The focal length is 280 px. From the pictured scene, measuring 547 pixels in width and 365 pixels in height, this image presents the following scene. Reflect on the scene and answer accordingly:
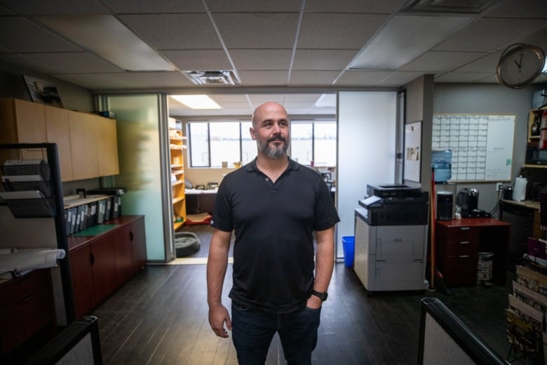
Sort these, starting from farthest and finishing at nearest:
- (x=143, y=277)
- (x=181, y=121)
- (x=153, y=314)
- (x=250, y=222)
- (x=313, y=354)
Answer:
(x=181, y=121)
(x=143, y=277)
(x=153, y=314)
(x=313, y=354)
(x=250, y=222)

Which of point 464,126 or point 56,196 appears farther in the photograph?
point 464,126

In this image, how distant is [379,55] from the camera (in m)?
2.51

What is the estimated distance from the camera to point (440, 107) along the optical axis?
3.54 metres

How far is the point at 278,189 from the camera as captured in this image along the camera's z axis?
4.32 feet

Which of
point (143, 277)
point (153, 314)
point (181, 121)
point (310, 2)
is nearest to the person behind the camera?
point (310, 2)

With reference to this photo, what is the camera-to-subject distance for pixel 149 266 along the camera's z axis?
12.4ft

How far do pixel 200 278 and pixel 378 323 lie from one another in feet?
6.71

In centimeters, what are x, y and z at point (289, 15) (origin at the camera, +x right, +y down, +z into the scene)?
(11, -107, 176)

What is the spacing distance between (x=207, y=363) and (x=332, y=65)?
281 centimetres

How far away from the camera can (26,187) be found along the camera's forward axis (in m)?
1.82

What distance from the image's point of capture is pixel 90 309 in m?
2.64

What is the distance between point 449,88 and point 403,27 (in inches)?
81.3

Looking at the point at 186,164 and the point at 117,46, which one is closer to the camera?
the point at 117,46

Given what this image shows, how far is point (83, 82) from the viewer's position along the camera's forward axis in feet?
10.6

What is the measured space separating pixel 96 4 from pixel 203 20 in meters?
0.61

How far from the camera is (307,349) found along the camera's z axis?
136 cm

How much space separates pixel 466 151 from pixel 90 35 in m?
4.25

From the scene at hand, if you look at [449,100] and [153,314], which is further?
[449,100]

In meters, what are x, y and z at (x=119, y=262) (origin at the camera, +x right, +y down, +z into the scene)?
(-1.74, 0.91, 3.10)

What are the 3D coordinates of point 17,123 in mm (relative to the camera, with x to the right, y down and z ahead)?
(-2077, -482, 2236)

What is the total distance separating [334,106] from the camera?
5570mm

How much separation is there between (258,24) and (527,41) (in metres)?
2.27
